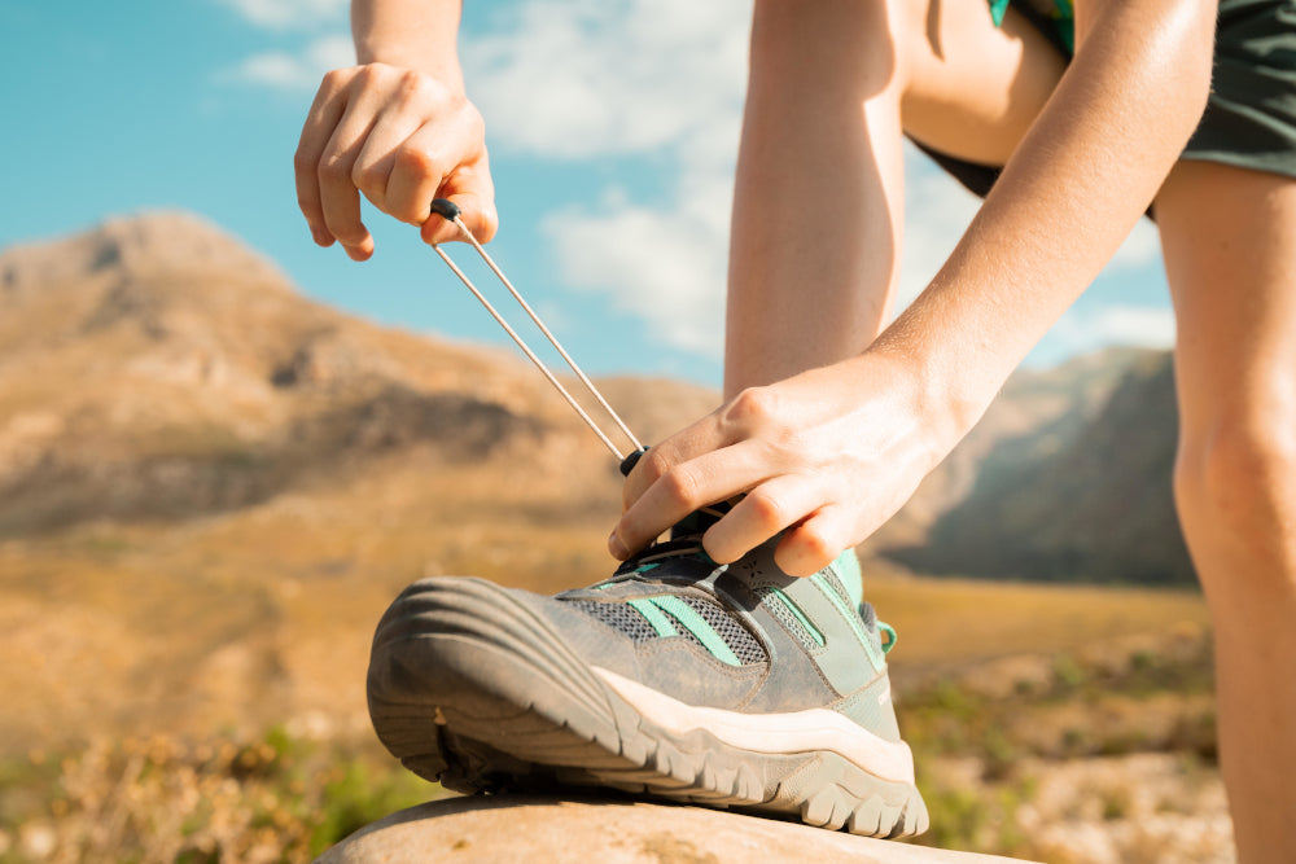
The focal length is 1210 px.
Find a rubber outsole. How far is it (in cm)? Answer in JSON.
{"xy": [579, 728], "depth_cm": 48.3}
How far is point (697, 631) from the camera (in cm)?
56.5
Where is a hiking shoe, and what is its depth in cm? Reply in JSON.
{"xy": [652, 689], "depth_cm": 52.1}
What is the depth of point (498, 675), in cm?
46.5
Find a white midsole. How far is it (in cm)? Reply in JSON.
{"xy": [771, 731], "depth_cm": 56.8}
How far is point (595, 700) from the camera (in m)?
0.491
